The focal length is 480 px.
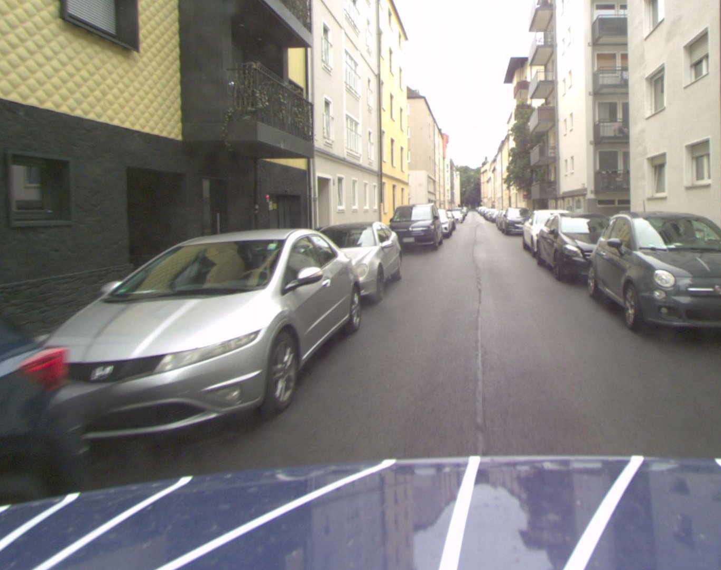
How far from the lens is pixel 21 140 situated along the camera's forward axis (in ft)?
23.1

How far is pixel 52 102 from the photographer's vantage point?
7.39 m

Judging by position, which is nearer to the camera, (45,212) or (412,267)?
(45,212)

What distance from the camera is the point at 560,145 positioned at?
31.6 m

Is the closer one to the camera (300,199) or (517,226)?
(300,199)

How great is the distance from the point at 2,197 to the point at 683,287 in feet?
26.5

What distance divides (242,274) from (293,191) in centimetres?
928

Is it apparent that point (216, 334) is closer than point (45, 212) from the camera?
Yes

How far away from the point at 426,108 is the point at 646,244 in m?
50.6

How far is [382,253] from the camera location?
9628mm

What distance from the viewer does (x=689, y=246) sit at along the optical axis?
6.43m

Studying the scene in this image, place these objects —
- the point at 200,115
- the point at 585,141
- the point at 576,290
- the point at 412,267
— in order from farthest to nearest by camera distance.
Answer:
the point at 585,141, the point at 412,267, the point at 200,115, the point at 576,290

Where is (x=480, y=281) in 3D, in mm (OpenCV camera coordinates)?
(2781, -67, 10736)

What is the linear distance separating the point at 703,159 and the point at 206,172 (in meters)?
12.3

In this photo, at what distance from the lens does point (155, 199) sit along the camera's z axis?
34.6ft

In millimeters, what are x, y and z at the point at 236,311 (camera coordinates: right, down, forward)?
(-944, 186, 4403)

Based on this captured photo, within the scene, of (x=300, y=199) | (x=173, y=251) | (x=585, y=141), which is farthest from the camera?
(x=585, y=141)

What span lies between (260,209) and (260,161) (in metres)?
1.48

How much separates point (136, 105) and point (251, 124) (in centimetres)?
185

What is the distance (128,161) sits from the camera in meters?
8.79

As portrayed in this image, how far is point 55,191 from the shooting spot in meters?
7.65

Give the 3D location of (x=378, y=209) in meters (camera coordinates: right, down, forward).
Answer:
(1.29, -4.41, 28.38)

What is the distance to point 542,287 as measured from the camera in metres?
9.46
